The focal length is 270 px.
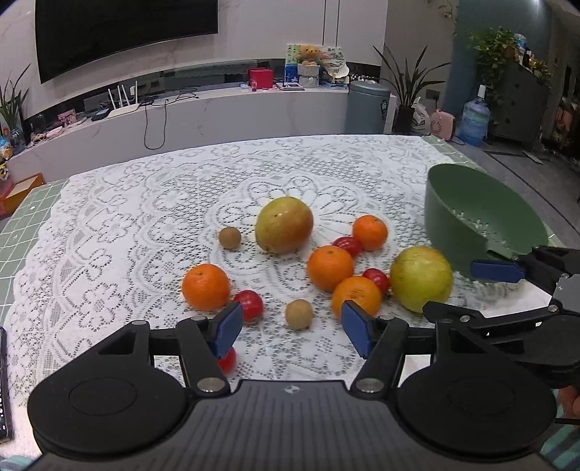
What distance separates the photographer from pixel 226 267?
298 millimetres

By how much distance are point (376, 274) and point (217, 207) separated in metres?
0.24

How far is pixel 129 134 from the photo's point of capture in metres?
1.29

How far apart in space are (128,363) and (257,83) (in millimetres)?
1733

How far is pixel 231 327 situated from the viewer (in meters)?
0.12

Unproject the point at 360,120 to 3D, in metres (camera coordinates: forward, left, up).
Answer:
(1.484, -0.418, 0.736)

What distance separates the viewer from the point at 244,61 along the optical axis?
1.47 metres

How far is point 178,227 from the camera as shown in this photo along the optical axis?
345mm

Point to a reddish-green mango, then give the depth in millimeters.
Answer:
[284,225], 281 millimeters

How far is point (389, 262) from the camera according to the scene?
1.021 feet

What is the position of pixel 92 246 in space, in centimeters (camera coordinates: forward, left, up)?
(30.8, 28.1, -0.7)

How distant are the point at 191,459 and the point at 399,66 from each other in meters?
2.34

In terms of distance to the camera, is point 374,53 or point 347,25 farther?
point 374,53

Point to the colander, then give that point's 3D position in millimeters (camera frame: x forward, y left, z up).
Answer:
[471, 217], at (372, -297, 40)

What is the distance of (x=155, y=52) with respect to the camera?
1209 mm

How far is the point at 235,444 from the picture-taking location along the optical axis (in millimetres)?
41

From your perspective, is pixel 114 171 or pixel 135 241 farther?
pixel 114 171

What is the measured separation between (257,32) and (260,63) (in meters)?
0.23

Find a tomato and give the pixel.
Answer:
(227,359)
